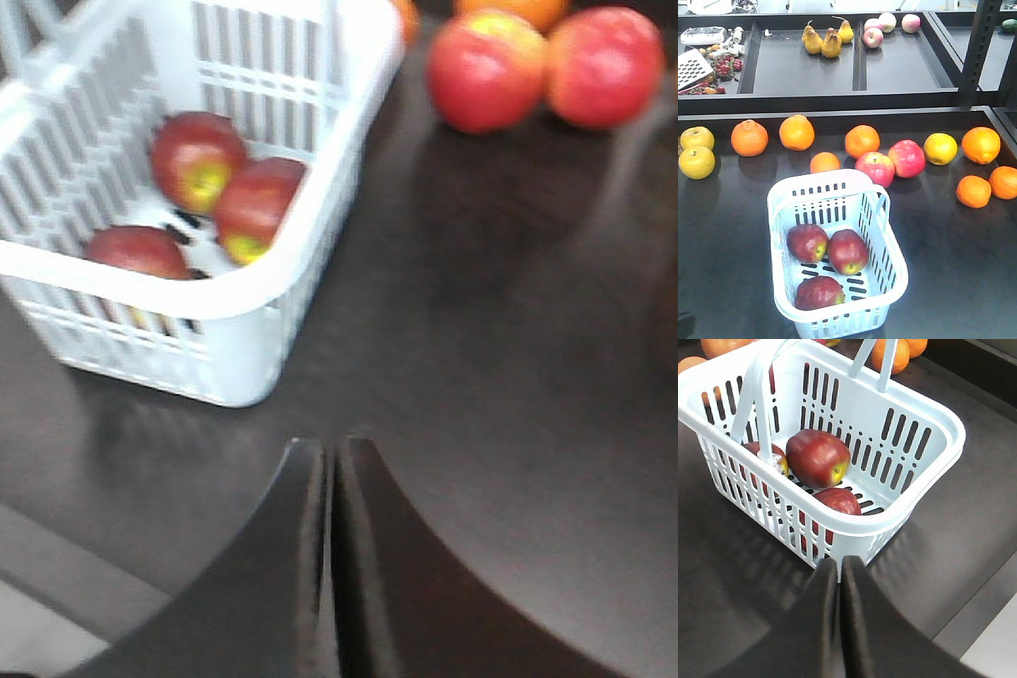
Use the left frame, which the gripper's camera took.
(1) distance from camera to the apples @ (198, 158)? Use a full sentence.
Solution: From where the picture was taken, the apples @ (198, 158) is about 488 millimeters away.
(2) How far does the camera sit from the basket @ (298, 268)? Use a full sentence.
Solution: The basket @ (298, 268) has a depth from the camera of 337 millimeters.
(3) How far does point (128, 75) sit from the apples @ (198, 158)? Use a full sentence.
Solution: The apples @ (198, 158) and point (128, 75) sit about 74 millimeters from each other.
